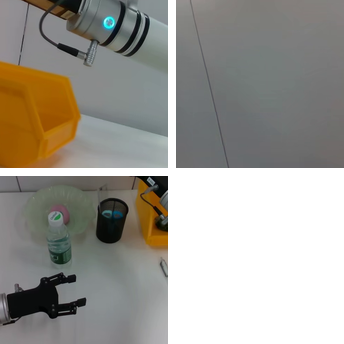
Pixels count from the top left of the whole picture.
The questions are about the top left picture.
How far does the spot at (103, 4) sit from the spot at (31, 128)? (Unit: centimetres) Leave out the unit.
19.7
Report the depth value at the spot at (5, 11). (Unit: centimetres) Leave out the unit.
78.1
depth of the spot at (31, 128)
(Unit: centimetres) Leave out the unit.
42.0
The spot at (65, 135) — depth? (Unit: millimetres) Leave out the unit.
493
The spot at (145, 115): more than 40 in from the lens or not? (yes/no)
No
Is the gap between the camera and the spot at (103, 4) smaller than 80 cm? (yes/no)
Yes
